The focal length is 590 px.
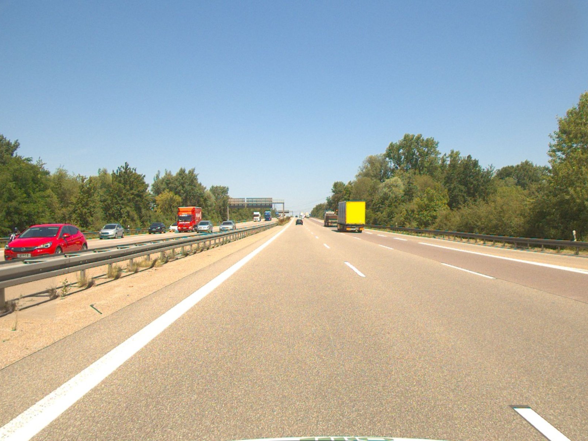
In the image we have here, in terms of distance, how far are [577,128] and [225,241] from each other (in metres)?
24.3

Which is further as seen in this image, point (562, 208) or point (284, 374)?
point (562, 208)

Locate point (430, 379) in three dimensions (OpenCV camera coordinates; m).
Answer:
(1.34, 1.49, 5.79)

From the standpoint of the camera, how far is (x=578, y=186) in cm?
3638

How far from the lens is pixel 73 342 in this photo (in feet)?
24.6

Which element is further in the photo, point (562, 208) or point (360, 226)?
point (360, 226)

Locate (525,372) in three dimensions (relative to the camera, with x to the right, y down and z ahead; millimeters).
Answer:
(2375, 1490, 6010)

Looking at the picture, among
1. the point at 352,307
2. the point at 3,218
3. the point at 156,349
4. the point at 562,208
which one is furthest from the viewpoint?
the point at 3,218

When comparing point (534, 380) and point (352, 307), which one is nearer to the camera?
point (534, 380)

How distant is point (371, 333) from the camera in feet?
26.9

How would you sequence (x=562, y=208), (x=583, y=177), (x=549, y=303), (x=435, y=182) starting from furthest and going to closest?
(x=435, y=182)
(x=562, y=208)
(x=583, y=177)
(x=549, y=303)

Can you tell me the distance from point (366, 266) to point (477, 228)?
36521 mm

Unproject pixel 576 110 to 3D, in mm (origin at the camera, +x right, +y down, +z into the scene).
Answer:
(19053, -7042, 39264)

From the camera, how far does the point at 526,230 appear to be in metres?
42.3

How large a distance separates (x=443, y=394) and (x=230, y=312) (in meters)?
5.24

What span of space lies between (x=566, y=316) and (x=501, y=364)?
13.3 ft

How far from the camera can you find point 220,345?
731 centimetres

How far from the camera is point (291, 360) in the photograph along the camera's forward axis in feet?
21.7

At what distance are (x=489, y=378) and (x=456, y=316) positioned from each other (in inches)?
156

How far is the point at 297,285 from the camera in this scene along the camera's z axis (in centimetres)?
1419

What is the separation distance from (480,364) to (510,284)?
9.14 metres

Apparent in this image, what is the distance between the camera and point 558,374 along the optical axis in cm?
603

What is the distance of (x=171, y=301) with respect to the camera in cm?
1131
